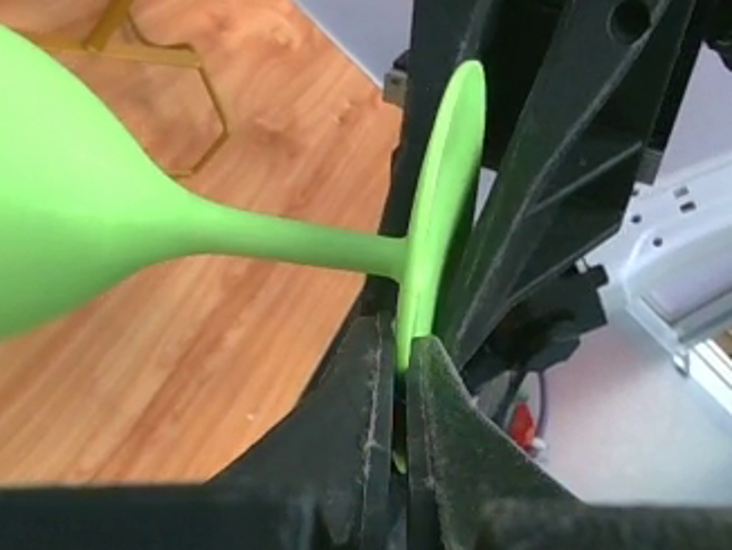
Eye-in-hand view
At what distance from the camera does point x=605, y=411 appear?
29.1 inches

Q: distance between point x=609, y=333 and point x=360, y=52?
14.1 inches

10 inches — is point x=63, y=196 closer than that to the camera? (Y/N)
Y

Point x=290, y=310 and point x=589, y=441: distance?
11.4 inches

